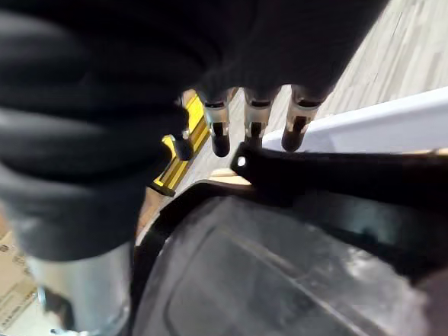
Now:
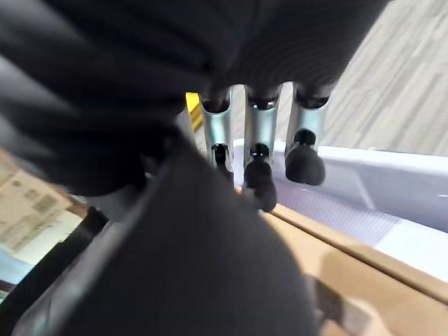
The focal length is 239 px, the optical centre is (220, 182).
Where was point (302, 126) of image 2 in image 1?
moved
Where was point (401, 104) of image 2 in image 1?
[409, 88]
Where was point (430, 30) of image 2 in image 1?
[413, 18]
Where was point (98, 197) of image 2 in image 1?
on the gripper
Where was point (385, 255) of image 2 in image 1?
out of view
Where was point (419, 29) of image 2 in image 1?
[400, 19]
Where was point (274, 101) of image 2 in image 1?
on the gripper
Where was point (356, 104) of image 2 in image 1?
[360, 98]
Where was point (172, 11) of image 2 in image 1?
on the gripper
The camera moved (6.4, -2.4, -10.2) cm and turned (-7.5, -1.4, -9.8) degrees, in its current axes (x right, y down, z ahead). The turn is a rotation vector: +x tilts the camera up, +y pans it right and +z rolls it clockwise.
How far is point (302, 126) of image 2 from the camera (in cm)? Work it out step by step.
Match in image 1: it moved, so can't triangulate
Depth ~ 12.0 cm
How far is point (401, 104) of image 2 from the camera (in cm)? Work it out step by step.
Match in image 1: (409, 88)
Lens distortion: small
Corrected for the turn = (409, 88) rotated by (7.5, 1.4, 9.8) degrees = (447, 85)
Disparity in x = 447 - 401 = 46 px
Pixels from centre = 447 - 220 = 227 px
Depth = (focal length * move right - pixels from centre * move ahead) / disparity = (239 * 6.4 - 227 * (-10.2)) / 46 = (1529.6 - (-2315.4)) / 46 = 3845 / 46 = 83.6 cm
